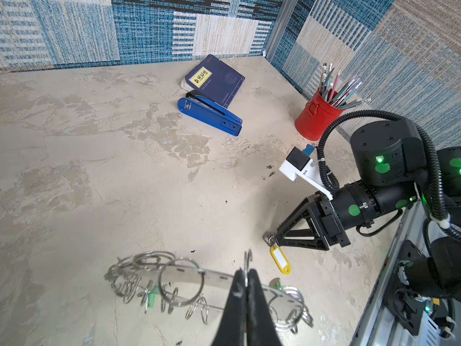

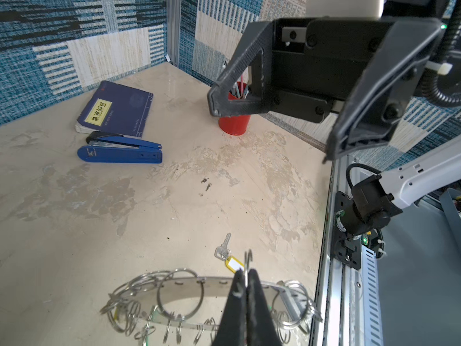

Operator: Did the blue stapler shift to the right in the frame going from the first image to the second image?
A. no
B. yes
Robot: A. no
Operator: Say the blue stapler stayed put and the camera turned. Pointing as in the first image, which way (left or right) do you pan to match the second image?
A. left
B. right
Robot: B. right
